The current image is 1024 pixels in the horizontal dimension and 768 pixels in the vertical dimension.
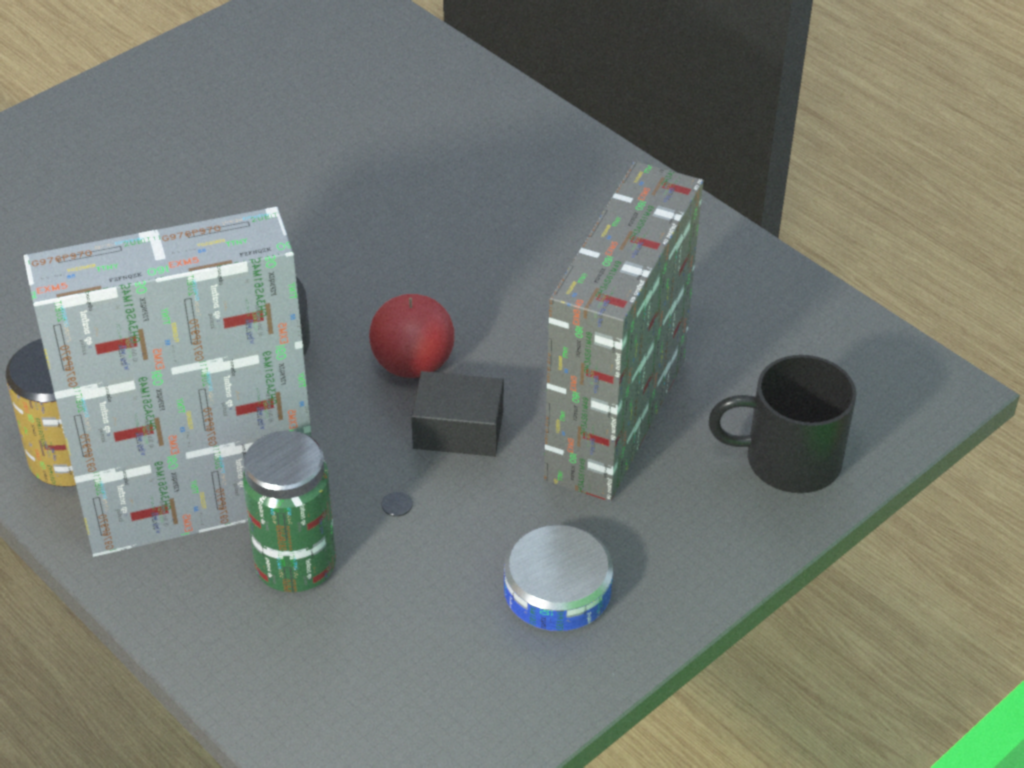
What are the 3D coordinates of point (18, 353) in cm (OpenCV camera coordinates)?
(-39.7, -2.5, 152.6)

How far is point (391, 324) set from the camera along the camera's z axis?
162.1 cm

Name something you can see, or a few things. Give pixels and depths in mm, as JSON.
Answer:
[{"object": "box", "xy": [171, 369], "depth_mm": 1405}, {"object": "coin", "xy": [397, 504], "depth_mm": 1560}]

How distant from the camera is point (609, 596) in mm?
1483

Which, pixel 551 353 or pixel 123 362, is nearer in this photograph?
pixel 123 362

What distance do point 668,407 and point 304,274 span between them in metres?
0.37

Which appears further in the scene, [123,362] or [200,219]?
[200,219]

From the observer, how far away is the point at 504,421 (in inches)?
64.15

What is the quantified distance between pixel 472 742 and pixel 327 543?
19.6 cm

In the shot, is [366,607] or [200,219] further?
[200,219]

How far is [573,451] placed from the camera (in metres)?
1.54

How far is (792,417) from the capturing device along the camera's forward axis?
162.2cm

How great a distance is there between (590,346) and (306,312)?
323mm

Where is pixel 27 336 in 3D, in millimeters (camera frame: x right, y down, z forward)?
(-433, -42, 1697)

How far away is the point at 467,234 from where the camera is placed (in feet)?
5.90

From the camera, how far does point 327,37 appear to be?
201.7 cm

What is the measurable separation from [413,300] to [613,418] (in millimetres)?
238

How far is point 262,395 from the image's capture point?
1452mm
